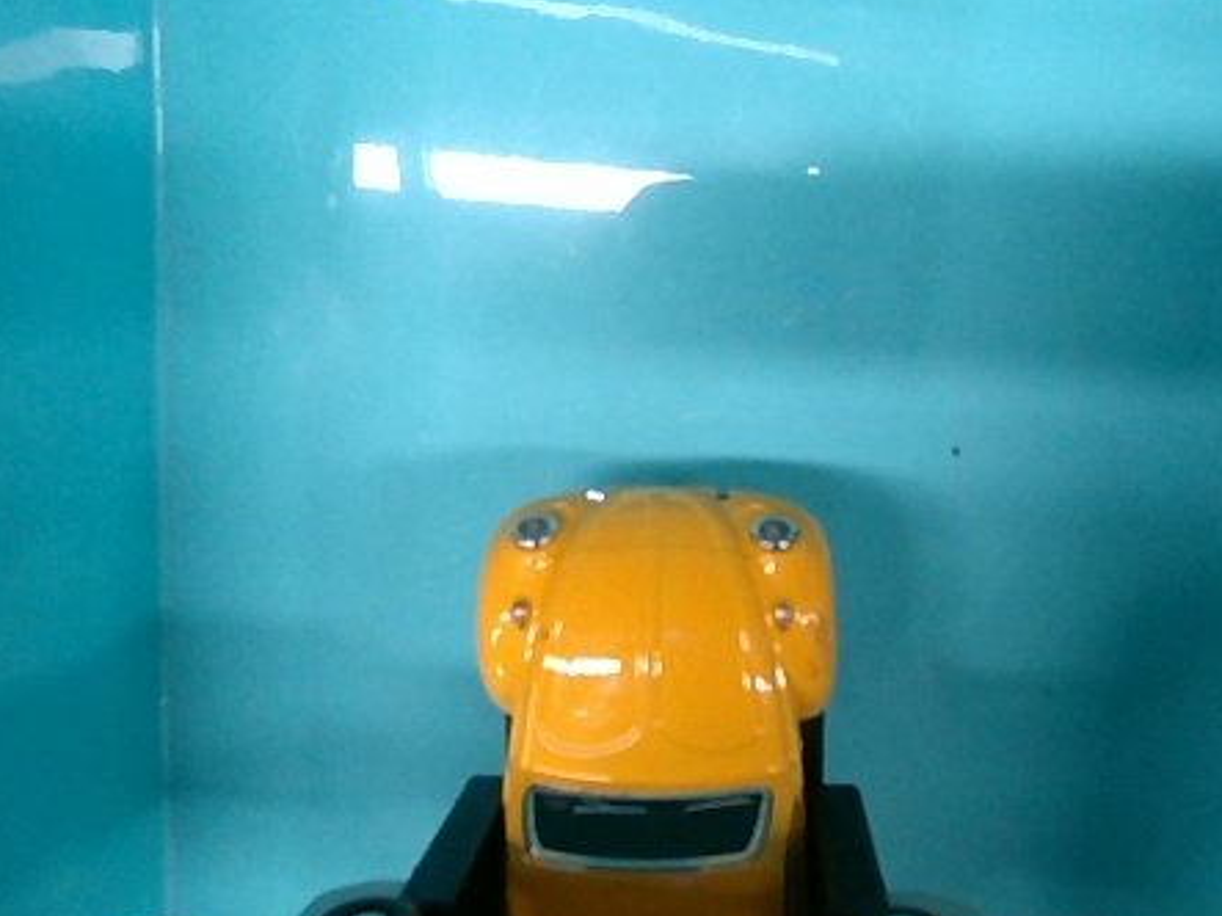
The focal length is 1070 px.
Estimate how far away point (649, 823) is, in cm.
12.7
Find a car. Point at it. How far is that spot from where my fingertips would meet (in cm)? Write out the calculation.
Where the fingertips would meet: at (661, 879), depth ≈ 16.4 cm
Car: at (655, 641), depth ≈ 13.3 cm
Forward = object depth − fingertip depth = 13.3 − 16.4 = -3.1 cm
Right of the fingertips ≈ 0.1 cm
Down from the fingertips ≈ -4.2 cm
Total distance = √(forward² + right² + down²) = √((-3.1)² + 0.1² + (-4.2)²) = 5.2 cm
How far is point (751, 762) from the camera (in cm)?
13.0
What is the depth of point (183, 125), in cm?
17.5
